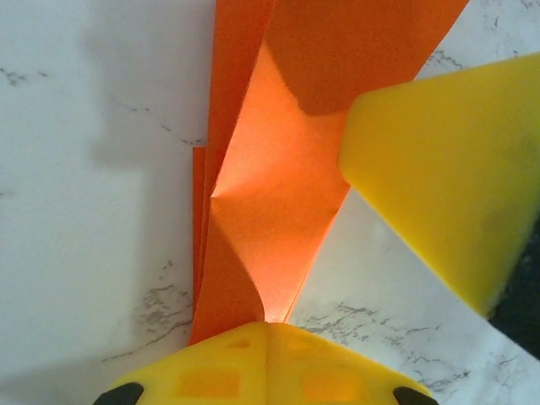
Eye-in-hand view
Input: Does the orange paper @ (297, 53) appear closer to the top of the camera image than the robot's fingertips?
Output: Yes.
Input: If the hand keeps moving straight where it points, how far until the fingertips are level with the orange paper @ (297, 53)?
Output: 22 millimetres.
